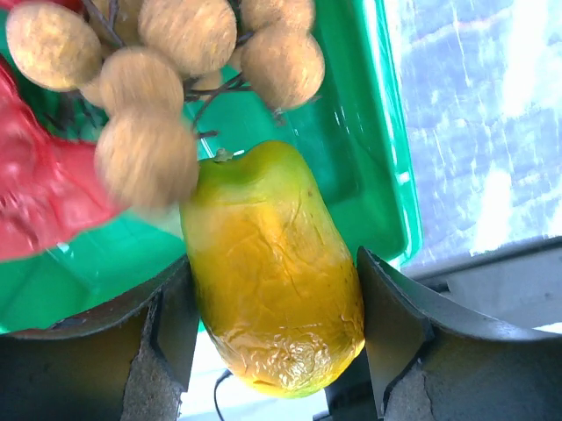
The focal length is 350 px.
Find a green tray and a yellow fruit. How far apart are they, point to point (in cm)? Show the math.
Green tray: at (349, 136), depth ≈ 21.0 cm
Yellow fruit: at (279, 300), depth ≈ 10.5 cm
Gap across the image ≈ 8.4 cm
Depth gap = 21.0 - 10.5 = 10.5 cm
Distance = √(gap across the image² + depth gap²) = √(8.4² + 10.5²) = 13.4 cm
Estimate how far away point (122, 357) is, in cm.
6.9
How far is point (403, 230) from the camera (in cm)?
18.3
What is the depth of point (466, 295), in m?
0.318
